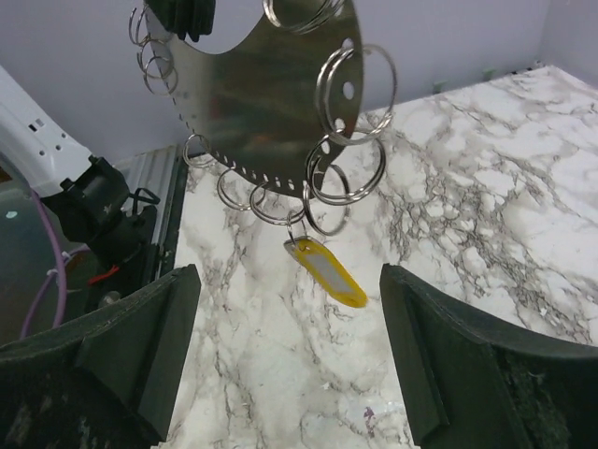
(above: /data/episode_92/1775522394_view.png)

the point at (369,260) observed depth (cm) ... 44.2
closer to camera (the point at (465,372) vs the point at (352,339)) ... point at (465,372)
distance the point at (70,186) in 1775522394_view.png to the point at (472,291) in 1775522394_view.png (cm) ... 46.3
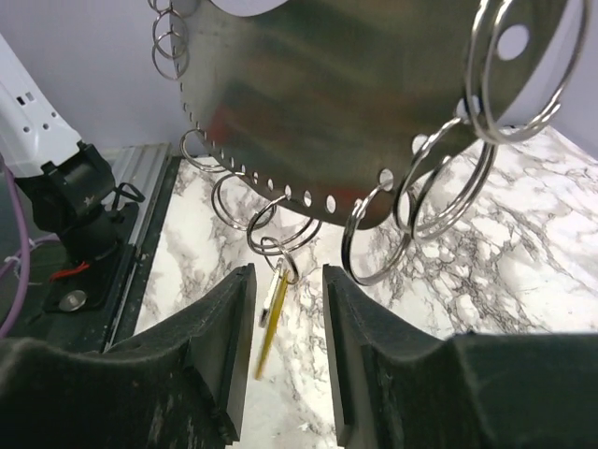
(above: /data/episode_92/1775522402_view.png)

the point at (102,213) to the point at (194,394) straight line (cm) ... 46.2
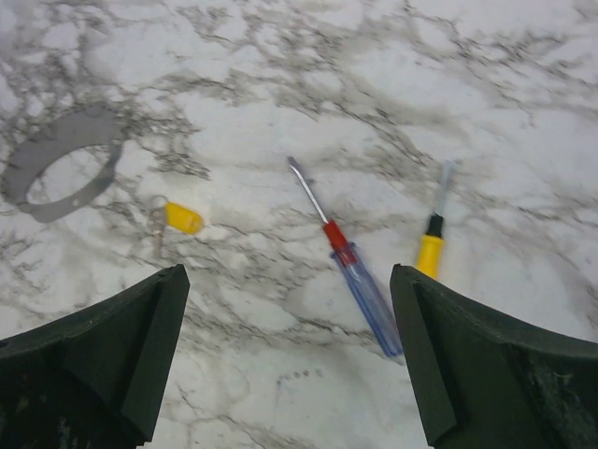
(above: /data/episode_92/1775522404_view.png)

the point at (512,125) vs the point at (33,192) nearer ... point at (512,125)
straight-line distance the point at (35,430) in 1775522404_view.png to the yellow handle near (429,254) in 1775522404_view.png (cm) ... 27.2
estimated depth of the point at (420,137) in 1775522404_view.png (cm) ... 32.9
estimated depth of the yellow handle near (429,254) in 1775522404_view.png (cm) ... 29.2
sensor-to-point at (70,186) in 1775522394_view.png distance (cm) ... 41.9
